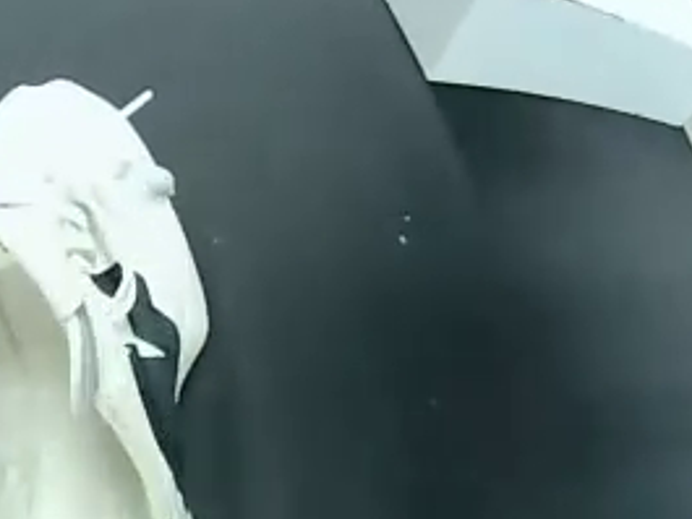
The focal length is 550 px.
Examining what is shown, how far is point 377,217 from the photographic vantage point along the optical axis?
0.302 meters

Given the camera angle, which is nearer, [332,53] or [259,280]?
[259,280]

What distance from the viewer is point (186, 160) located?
0.936 feet

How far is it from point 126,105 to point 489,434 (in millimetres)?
265

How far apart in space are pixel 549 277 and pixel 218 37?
0.249 metres

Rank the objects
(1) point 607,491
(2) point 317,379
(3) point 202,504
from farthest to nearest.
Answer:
(1) point 607,491 → (2) point 317,379 → (3) point 202,504

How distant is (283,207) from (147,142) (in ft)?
0.268

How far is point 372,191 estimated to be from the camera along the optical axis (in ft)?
1.012

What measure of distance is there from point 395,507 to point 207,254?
15.1 cm

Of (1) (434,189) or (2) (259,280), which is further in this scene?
(1) (434,189)

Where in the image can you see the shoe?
[43, 481]

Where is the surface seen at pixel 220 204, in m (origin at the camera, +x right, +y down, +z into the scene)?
(-0.063, -0.029, 0.279)

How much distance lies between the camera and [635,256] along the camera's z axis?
0.360m

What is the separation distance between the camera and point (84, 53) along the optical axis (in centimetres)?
30.3

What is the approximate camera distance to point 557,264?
0.330 meters

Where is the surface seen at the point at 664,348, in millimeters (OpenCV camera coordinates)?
(226, 44, 337)

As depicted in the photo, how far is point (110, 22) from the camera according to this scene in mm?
319

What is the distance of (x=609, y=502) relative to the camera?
278 mm
